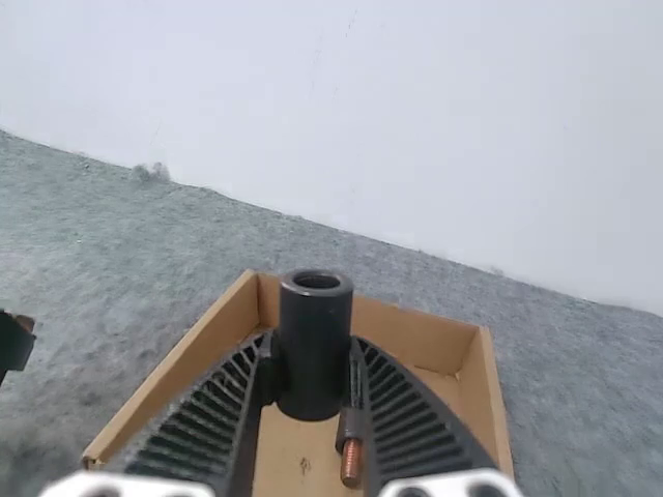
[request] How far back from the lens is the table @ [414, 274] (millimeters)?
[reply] 380 millimeters
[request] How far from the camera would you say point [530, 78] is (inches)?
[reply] 12.8 inches
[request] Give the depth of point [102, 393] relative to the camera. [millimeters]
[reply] 249 millimeters
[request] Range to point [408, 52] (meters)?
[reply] 0.344 meters
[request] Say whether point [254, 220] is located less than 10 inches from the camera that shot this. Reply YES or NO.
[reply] NO
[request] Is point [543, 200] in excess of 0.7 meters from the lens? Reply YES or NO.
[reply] NO
